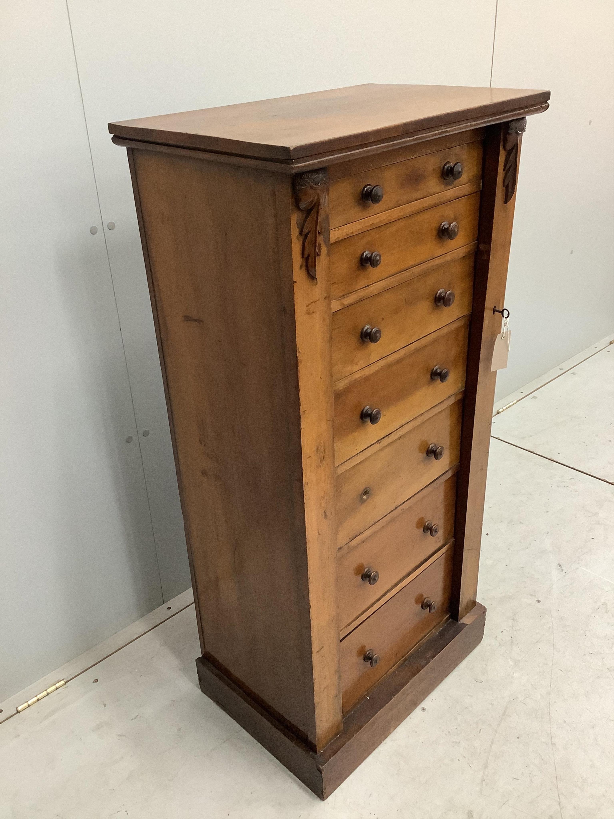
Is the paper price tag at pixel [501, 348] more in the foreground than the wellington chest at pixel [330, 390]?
No
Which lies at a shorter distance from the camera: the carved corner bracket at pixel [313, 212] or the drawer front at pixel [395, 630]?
The carved corner bracket
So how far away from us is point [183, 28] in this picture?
2.08 m
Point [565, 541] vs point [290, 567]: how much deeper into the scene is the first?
0.85 m
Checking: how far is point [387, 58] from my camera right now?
2.52 m
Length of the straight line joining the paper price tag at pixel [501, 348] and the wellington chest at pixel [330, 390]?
0.47 m
